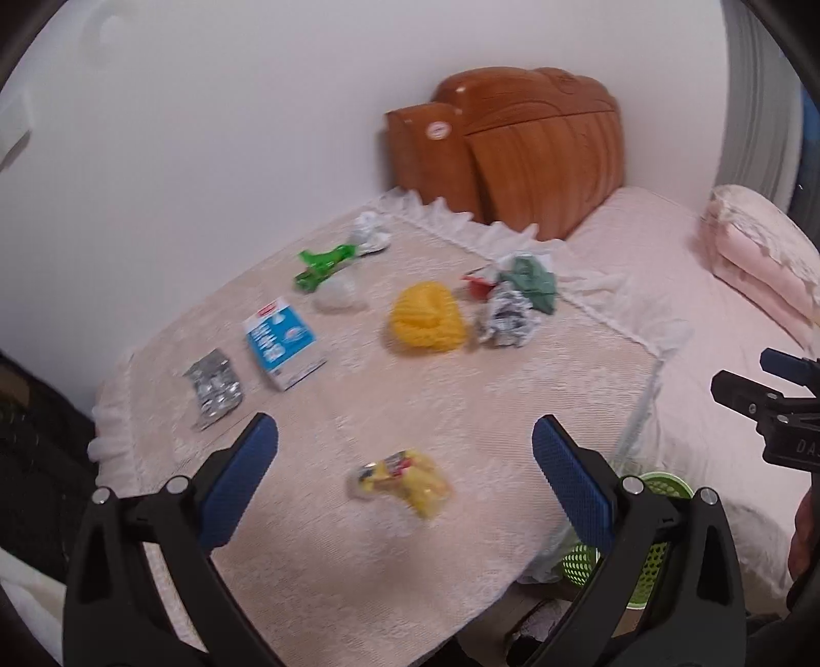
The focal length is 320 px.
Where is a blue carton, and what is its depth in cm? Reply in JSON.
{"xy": [281, 340], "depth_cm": 32.8}
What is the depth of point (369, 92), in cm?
48.6
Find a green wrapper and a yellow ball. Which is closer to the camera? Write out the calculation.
Green wrapper: pixel (325, 264), depth: about 43.5 cm
Yellow ball: pixel (428, 318), depth: about 30.8 cm
Compare the depths: 30.8 < 43.5
Closer: yellow ball
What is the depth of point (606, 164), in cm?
98.2
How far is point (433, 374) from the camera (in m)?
0.318
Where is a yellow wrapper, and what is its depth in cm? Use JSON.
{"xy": [404, 479], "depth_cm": 21.6}
